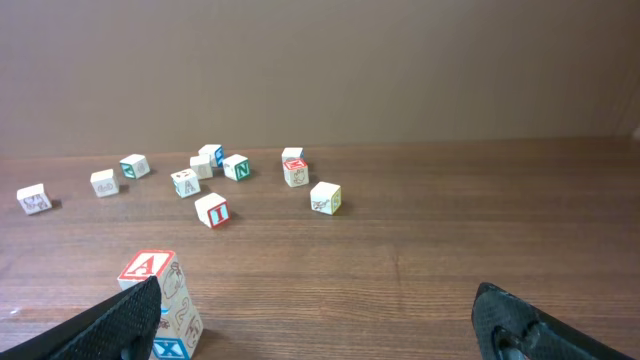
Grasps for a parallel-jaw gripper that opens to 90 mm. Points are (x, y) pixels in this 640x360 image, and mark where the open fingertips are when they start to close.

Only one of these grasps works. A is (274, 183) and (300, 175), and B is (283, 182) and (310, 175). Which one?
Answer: B

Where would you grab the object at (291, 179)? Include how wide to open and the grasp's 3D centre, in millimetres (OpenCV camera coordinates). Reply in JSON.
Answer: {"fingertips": [[280, 182], [311, 173]], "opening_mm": 52, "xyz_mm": [-32, -2, 505]}

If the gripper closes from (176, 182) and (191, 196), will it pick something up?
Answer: Yes

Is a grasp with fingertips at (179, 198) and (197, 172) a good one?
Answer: No

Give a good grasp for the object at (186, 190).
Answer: [[169, 194], [204, 182]]

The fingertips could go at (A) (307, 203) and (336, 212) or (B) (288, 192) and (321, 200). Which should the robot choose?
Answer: A

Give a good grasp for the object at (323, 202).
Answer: [[309, 199], [344, 209]]

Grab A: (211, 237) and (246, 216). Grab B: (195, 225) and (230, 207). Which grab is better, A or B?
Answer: B

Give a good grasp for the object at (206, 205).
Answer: [[189, 220], [239, 210]]

